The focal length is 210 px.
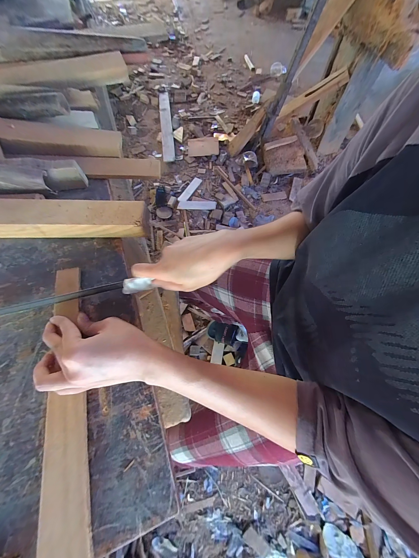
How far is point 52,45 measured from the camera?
397 millimetres

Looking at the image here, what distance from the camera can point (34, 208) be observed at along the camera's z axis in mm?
302

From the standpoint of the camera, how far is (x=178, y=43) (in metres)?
1.75

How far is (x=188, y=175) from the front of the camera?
4.098 ft

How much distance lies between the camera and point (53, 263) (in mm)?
319

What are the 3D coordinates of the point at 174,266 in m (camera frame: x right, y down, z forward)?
(-0.041, -0.016, 0.256)

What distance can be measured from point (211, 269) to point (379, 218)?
17.2 centimetres

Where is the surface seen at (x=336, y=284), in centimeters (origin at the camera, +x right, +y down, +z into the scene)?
(14.6, 0.5, 23.3)

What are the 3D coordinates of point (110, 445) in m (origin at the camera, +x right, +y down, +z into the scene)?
(-0.115, 0.194, 0.258)

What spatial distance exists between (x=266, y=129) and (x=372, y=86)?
55.8 centimetres

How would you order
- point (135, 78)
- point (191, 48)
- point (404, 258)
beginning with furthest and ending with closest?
point (191, 48) → point (135, 78) → point (404, 258)

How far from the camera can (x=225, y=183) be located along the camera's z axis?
121.5 cm

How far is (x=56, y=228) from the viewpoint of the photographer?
0.999ft

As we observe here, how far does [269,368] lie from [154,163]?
1.465 ft

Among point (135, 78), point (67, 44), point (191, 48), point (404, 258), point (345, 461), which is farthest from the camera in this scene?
point (191, 48)

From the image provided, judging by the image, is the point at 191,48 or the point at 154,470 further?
the point at 191,48

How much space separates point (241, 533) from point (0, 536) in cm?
89.1

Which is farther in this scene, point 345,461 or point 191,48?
point 191,48

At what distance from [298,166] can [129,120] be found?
3.741ft

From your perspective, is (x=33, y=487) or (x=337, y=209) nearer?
(x=337, y=209)

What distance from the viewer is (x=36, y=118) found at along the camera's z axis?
364 millimetres

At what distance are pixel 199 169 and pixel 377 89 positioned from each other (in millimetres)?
1046

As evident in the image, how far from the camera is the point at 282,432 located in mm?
242
